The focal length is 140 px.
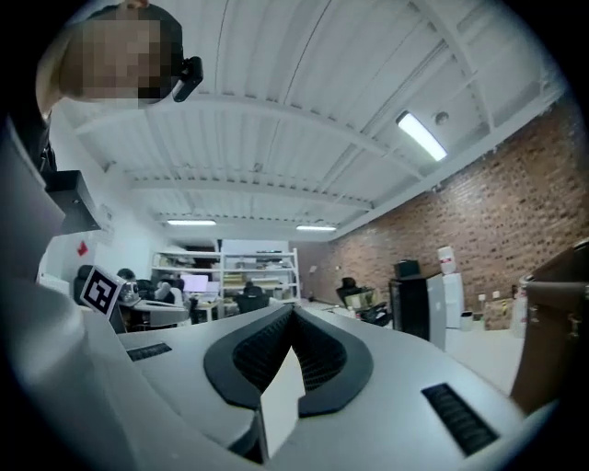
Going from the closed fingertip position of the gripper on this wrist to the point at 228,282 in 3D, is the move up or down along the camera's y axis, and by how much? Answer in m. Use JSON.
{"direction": "down", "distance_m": 1.440}

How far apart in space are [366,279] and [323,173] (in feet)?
12.99

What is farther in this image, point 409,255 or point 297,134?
point 409,255

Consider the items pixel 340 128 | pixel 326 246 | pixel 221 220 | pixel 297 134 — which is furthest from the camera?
pixel 326 246

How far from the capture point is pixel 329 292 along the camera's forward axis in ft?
22.18

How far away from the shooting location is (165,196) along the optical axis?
9.825ft

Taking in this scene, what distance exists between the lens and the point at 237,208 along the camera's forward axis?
4193mm

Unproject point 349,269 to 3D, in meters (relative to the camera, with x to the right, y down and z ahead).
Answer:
(2.447, 1.442, 5.495)

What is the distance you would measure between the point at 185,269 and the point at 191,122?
3852mm

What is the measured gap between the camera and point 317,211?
15.700ft

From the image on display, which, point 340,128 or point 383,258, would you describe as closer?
point 340,128

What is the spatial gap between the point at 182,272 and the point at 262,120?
15.261 ft

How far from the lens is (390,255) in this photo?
3.66m

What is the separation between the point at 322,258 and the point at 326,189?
4.86 metres

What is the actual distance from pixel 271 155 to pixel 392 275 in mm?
4504

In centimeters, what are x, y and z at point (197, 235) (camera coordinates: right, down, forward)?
(-357.6, 4.0, 471.4)

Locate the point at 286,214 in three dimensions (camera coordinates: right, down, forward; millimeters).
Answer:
(-161, -726, 4949)

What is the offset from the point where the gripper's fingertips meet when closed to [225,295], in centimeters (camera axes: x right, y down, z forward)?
(-211.2, 193.0, 395.5)

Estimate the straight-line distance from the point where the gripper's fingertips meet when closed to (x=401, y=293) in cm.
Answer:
163.8

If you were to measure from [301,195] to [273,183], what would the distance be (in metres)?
0.77

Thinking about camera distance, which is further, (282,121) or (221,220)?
(221,220)

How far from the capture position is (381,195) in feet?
12.82

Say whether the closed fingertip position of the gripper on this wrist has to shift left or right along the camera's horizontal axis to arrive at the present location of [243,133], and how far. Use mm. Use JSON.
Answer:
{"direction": "left", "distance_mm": 750}

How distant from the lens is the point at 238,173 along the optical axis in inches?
107.69

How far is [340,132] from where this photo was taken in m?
1.70

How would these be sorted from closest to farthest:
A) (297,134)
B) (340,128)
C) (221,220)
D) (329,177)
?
(340,128)
(297,134)
(329,177)
(221,220)

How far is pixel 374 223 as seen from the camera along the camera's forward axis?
168.93 inches
